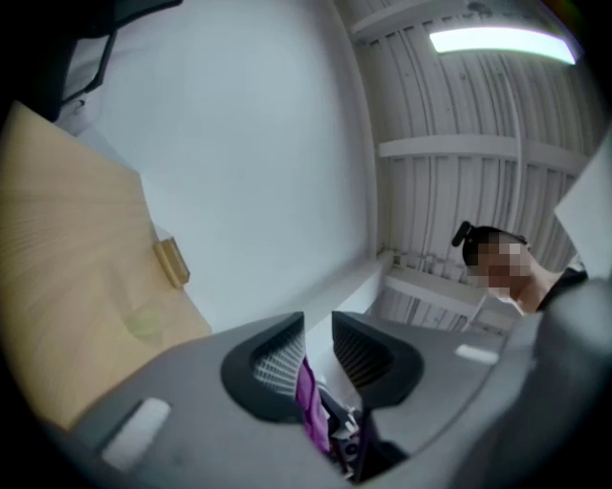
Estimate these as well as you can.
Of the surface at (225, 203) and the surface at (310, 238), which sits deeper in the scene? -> Ranking the surface at (225, 203) and the surface at (310, 238) by depth, the farther comes out as the surface at (310, 238).
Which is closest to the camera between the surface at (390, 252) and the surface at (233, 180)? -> Comparing how far the surface at (390, 252) and the surface at (233, 180) are from the camera, the nearer is the surface at (233, 180).
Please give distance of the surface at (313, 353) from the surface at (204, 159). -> The distance from the surface at (313, 353) to the surface at (204, 159) is 156.7cm.
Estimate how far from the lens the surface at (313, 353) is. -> The z-distance from the camera to the surface at (313, 353) is 107.4cm.
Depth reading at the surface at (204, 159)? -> The depth of the surface at (204, 159) is 53.5cm.
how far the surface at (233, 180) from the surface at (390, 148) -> The distance of the surface at (233, 180) from the surface at (390, 148) is about 131.2cm.
